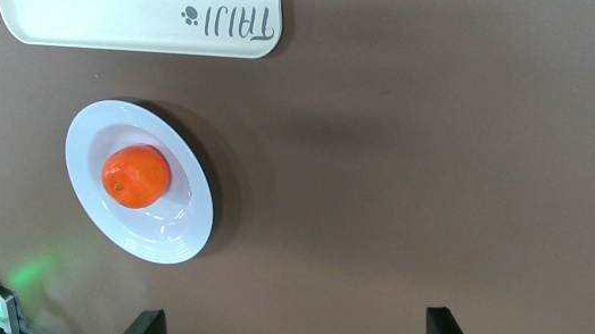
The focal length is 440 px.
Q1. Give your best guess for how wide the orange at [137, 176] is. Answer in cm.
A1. 7.3 centimetres.

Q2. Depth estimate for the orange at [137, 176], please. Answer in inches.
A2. 19.4 inches.

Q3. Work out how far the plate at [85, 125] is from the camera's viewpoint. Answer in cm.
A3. 52.2 centimetres.

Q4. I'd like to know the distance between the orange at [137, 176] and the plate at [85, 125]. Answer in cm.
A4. 9.9 centimetres.

